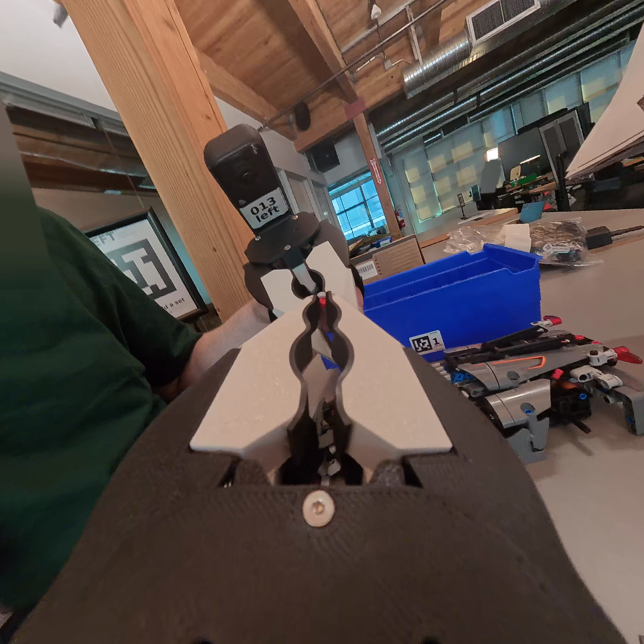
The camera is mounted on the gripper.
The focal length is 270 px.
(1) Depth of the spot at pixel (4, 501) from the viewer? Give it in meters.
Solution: 0.181 m.
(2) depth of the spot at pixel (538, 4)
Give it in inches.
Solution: 119.8 in.
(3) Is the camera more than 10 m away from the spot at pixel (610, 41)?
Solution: No.
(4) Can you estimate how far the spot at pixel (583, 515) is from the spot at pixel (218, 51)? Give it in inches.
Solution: 176.3 in.
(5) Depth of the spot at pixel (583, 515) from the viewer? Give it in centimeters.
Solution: 15.7 cm.
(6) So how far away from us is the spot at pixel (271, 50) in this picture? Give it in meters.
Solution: 3.299 m.
